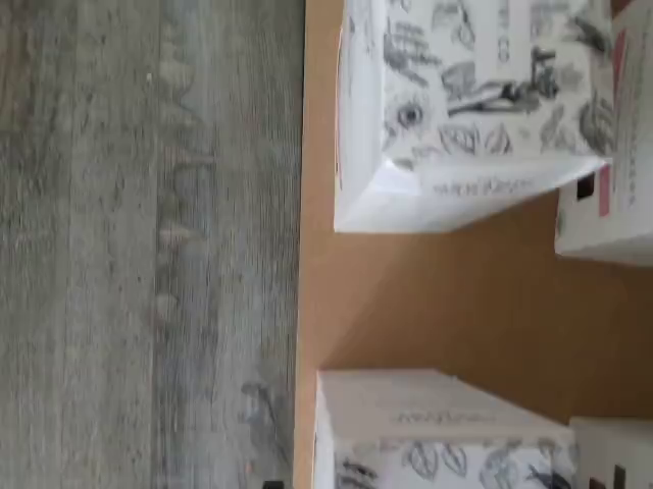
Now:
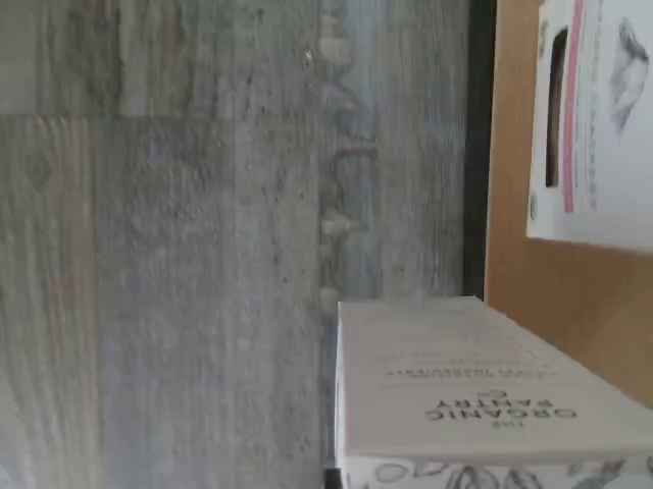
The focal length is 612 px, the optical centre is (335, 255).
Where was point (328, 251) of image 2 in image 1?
[165, 259]
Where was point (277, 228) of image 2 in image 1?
[113, 236]
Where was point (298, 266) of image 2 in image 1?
[134, 274]
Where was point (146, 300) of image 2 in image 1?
out of view
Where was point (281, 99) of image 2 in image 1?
[121, 114]
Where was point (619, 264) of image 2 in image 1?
[419, 256]
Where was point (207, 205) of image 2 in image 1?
[43, 213]
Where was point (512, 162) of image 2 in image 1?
[318, 161]
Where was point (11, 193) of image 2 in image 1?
out of view
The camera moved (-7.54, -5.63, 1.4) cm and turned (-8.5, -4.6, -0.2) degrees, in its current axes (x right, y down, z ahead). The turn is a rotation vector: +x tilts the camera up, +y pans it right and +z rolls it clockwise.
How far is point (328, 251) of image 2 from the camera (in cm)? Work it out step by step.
Same point in image 1: (165, 259)
Lens distortion: small
Without the rotation = (165, 259) rotated by (8.5, 4.6, 0.2) degrees = (216, 168)
Disparity in x = 216 − 328 = -112 px
Pixels from centre = 216 − 335 = -119 px
Depth = (focal length × move right − pixels from centre × move ahead) ÷ disparity = (612 × (-7.54) − (-119) × 1.4) ÷ (-112) = (-4614.48 − (-166.6)) ÷ (-112) = -4447.88 ÷ (-112) = 39.7 cm
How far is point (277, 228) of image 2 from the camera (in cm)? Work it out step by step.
Same point in image 1: (113, 236)
Lens distortion: small
Without the rotation = (113, 236) rotated by (8.5, 4.6, 0.2) degrees = (164, 145)
Disparity in x = 164 − 277 = -113 px
Pixels from centre = 164 − 335 = -171 px
Depth = (focal length × move right − pixels from centre × move ahead) ÷ disparity = (612 × (-7.54) − (-171) × 1.4) ÷ (-113) = (-4614.48 − (-239.4)) ÷ (-113) = -4375.08 ÷ (-113) = 38.7 cm
